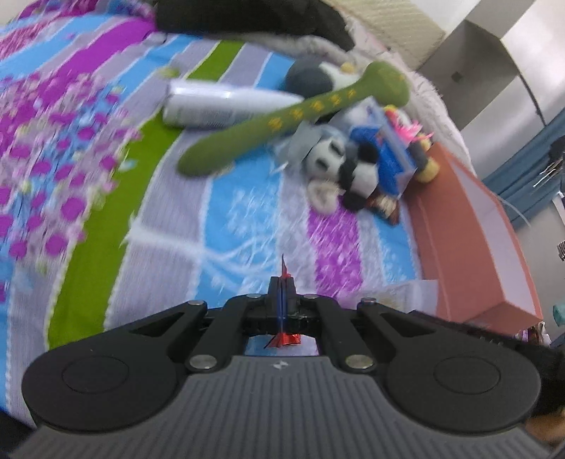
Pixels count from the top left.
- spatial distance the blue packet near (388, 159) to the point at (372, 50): 88.5 centimeters
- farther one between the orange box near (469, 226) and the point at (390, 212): the point at (390, 212)
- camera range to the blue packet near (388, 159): 38.8 centimeters
